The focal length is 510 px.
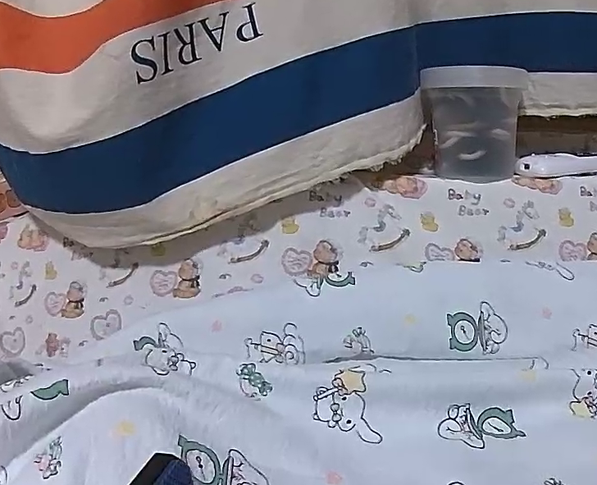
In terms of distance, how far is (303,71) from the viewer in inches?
16.22

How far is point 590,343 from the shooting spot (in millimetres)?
354

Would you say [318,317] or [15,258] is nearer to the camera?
[318,317]

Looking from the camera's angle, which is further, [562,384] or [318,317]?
[318,317]

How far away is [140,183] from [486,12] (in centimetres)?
37.0

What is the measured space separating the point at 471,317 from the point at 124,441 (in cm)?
27.8

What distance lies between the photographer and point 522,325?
374 millimetres

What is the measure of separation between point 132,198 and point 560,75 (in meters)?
0.418

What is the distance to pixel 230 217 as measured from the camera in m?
0.437

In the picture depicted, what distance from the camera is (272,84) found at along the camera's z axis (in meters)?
0.413

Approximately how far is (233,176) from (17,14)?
26.6 cm

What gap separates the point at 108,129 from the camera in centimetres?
37.6

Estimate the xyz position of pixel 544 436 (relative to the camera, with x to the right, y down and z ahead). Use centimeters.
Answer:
(14.1, 11.2, 25.2)

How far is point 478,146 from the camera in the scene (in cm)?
43.7

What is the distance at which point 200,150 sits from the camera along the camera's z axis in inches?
16.49

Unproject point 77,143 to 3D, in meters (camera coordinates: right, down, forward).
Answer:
(-0.182, -0.084, 0.379)
